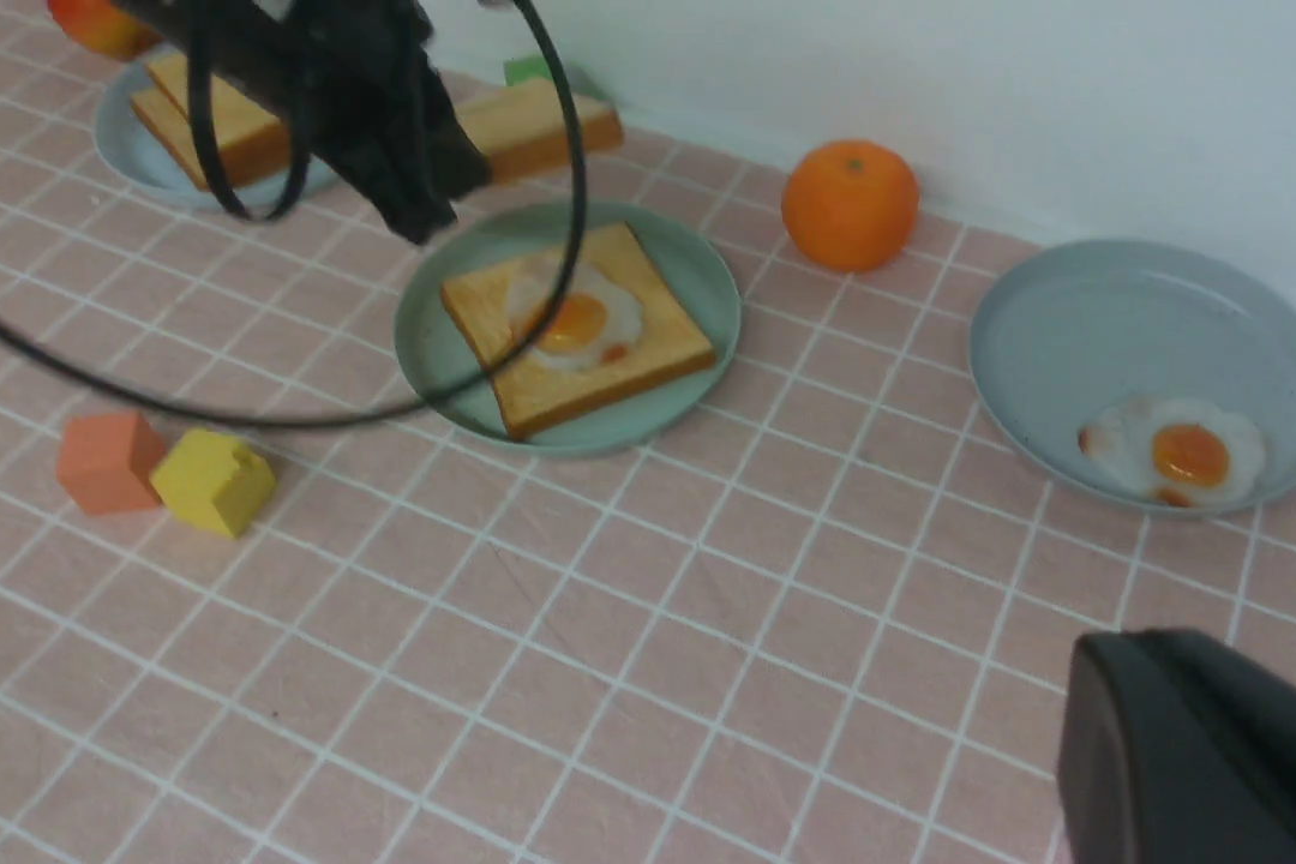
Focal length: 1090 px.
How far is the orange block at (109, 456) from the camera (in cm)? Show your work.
Real span: about 4.7 cm
Endpoints: (105, 414), (116, 512)
Span in pixels = sqrt((116 - 105)^2 + (512 - 414)^2) = 99 px
Depth = focal length * real span / span in pixels = 1090 * 4.7 / 99 = 51.7 cm
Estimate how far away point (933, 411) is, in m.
0.572
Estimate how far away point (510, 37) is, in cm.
73.0
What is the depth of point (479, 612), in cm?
50.1
